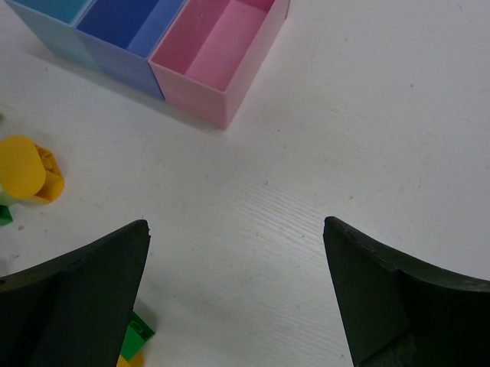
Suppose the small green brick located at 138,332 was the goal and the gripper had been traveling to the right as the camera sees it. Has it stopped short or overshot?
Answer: overshot
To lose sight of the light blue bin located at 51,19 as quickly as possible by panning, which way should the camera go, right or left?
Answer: right
